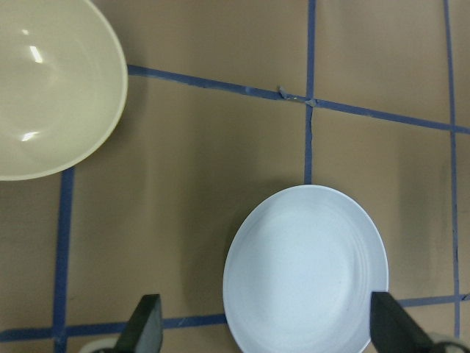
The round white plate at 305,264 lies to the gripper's right.
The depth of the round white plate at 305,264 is 37.7 cm.
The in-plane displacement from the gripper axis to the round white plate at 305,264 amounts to 6.2 cm to the right and 6.3 cm down.
